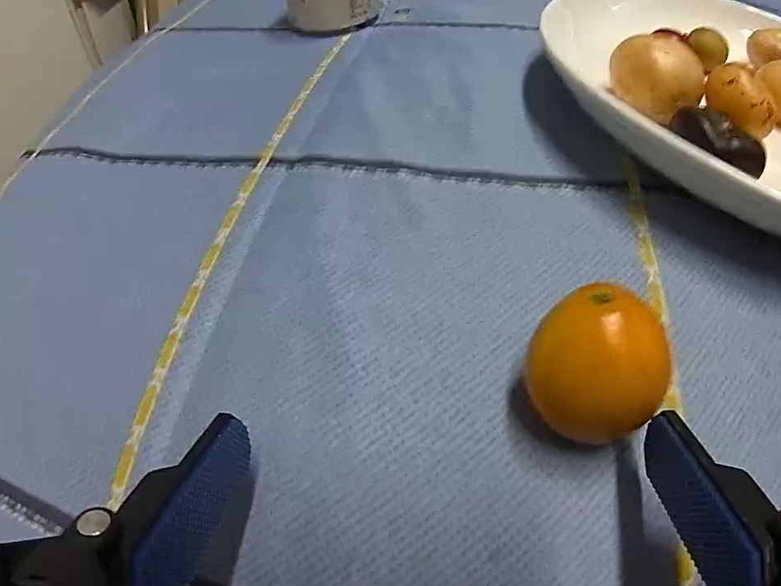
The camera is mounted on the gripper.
A straight line from the small orange at (x=597, y=374) to the white plate at (x=589, y=20) would be 23 cm long.
In this photo, of the small orange at (x=597, y=374) and the white plate, the one closer to the camera is the small orange.
Relative to the camera, the cloth at (x=330, y=241) sits at a depth of 18 cm.
The span of the small orange at (x=597, y=374) from edge to edge is 4 cm.
